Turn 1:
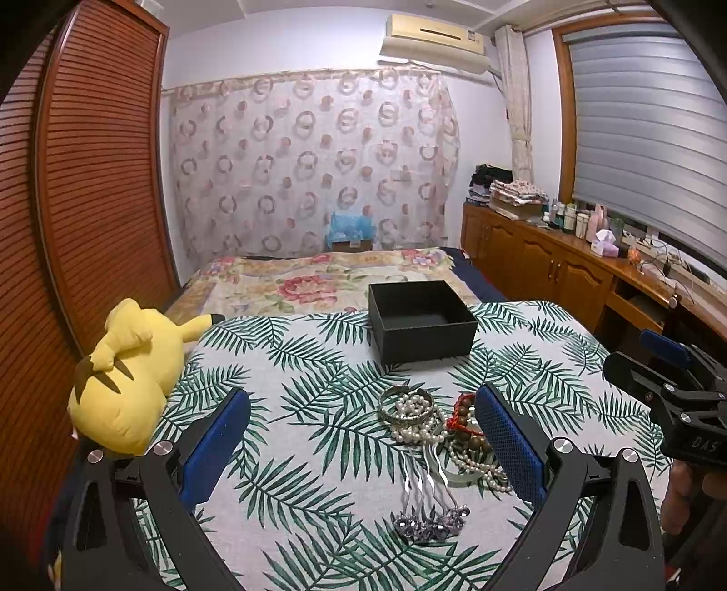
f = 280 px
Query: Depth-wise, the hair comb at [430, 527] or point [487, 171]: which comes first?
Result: The hair comb at [430, 527]
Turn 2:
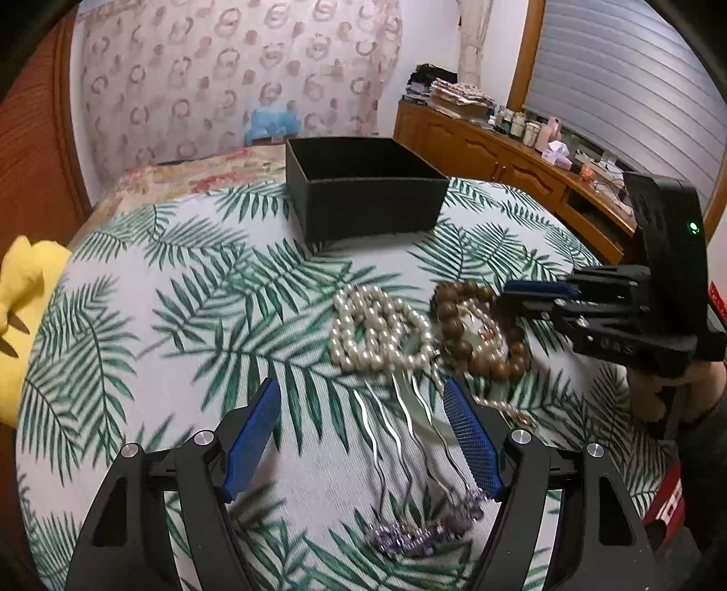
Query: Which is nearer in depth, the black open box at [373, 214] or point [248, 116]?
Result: The black open box at [373, 214]
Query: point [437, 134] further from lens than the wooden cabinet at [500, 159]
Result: Yep
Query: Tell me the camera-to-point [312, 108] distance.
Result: Approx. 161cm
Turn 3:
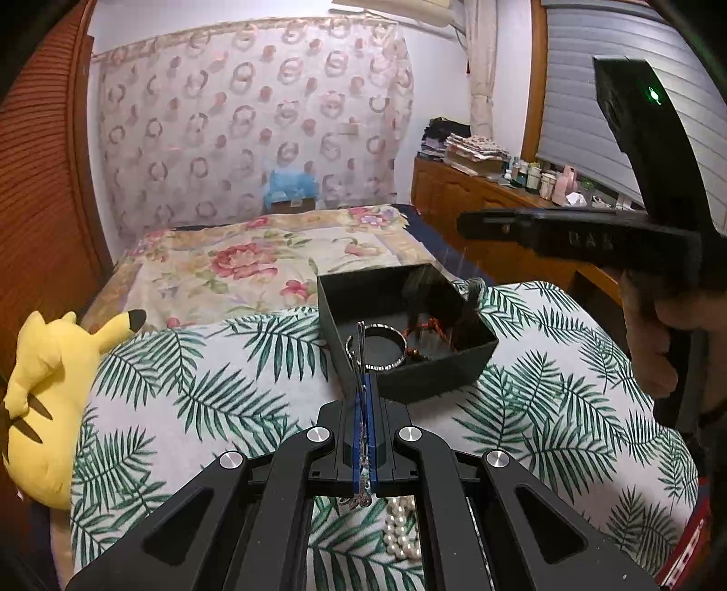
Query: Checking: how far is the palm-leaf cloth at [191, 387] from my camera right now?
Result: Approx. 22cm
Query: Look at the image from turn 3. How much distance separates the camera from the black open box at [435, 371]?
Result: Approx. 20cm
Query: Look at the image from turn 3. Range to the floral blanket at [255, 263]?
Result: Approx. 95cm
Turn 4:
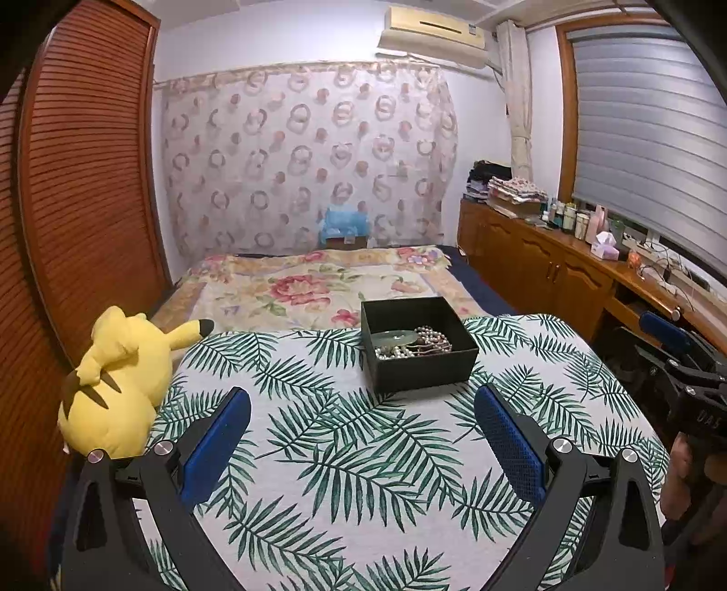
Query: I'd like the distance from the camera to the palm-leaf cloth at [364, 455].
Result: Approx. 26cm
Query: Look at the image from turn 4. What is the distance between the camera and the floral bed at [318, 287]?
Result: Approx. 119cm
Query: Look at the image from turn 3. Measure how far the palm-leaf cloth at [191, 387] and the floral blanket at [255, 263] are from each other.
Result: Approx. 80cm
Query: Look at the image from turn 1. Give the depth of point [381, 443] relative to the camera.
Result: Approx. 26cm
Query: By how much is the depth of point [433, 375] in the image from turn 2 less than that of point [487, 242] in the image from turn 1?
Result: 179cm
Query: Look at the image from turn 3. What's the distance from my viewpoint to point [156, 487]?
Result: Approx. 14cm
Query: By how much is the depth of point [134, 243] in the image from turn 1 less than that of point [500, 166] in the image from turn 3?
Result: 66cm
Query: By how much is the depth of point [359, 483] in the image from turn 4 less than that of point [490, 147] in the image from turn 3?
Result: 120cm
